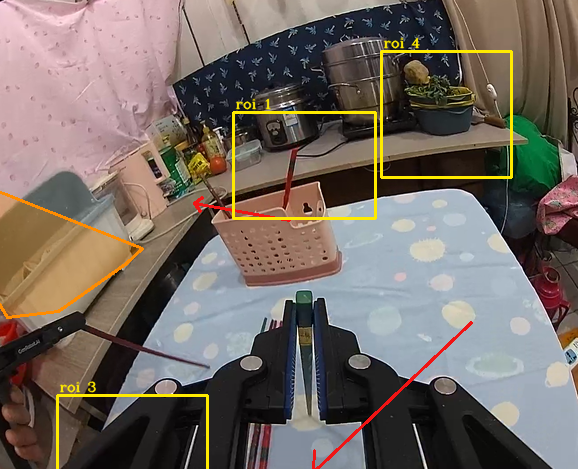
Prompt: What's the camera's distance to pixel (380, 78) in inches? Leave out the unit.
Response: 31.6

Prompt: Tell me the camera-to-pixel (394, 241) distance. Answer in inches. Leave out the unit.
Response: 18.6

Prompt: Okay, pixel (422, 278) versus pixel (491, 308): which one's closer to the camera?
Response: pixel (491, 308)

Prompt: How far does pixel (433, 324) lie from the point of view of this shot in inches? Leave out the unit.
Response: 12.0

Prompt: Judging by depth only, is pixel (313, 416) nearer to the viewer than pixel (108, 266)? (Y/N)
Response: Y.

